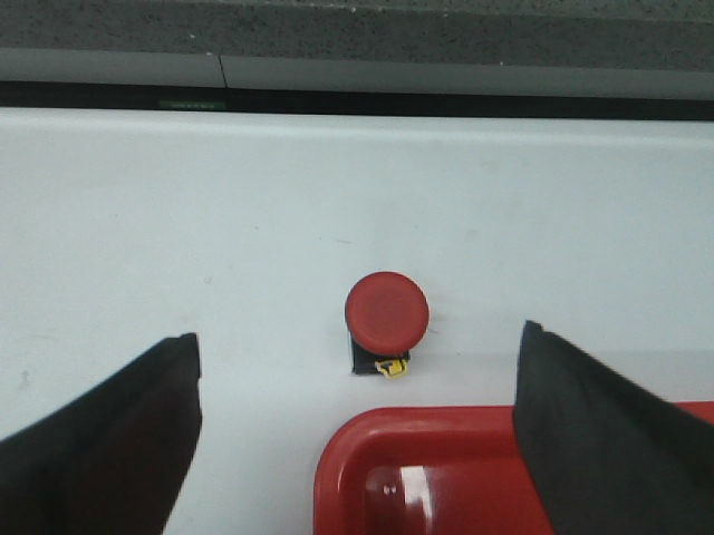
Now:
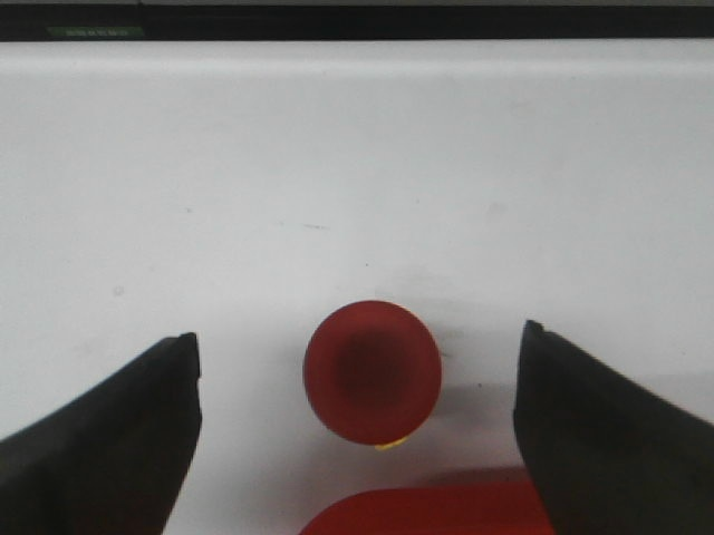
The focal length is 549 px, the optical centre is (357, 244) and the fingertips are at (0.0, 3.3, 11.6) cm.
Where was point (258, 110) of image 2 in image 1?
[306, 161]
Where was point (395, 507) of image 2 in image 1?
[396, 416]
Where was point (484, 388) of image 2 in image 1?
[462, 355]
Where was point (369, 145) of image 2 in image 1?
[383, 187]
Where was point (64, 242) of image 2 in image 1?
[171, 247]
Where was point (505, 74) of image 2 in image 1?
[478, 141]
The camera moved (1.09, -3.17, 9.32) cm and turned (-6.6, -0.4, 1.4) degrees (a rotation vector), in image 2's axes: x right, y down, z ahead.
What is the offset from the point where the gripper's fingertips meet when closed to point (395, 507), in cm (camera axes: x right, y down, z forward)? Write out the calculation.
In image 1: (396, 416)
Lens distortion: small
With the camera's turn undone = (396, 416) rotated by (6.6, 0.4, -1.4) degrees = (402, 348)
Parallax in y = 348 − 507 = -159 px
Pixels from centre = 348 − 244 = 104 px
Depth = (focal length × move down − pixels from centre × move ahead) ÷ parallax = (549 × (-3.17) − 104 × 9.32) ÷ (-159) = (-1740.33 − 969.28) ÷ (-159) = -2709.61 ÷ (-159) = 17.0 cm
Right of the camera = (x − centre x) × depth ÷ focal length = (395 − 357) × 17.0 ÷ 549 = 1.2 cm
Down from the camera = (y − centre y) × depth ÷ focal length = (507 − 244) × 17.0 ÷ 549 = 8.1 cm
Offset = (right, down, depth) − fingertips = (1.2, 8.1, 17.0) − (0.0, 3.3, 11.6) = (1.2, 4.8, 5.4) cm
Is that point where the fingertips would close? no
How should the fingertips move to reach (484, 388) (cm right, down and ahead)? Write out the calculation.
In image 1: (462, 355)
Lens distortion: small
With the camera's turn undone = (462, 355) rotated by (6.6, 0.4, -1.4) degrees = (466, 288)
Parallax in y = 288 − 388 = -100 px
Pixels from centre = 288 − 244 = 44 px
Depth = (focal length × move down − pixels from centre × move ahead) ÷ parallax = (549 × (-3.17) − 44 × 9.32) ÷ (-100) = (-1740.33 − 410.08) ÷ (-100) = -2150.41 ÷ (-100) = 21.5 cm
Right of the camera = (x − centre x) × depth ÷ focal length = (484 − 357) × 21.5 ÷ 549 = 5.0 cm
Down from the camera = (y − centre y) × depth ÷ focal length = (388 − 244) × 21.5 ÷ 549 = 5.6 cm
Offset = (right, down, depth) − fingertips = (5.0, 5.6, 21.5) − (0.0, 3.3, 11.6) = (5.0, 2.3, 9.9) cm
Is that point where the fingertips would close? no
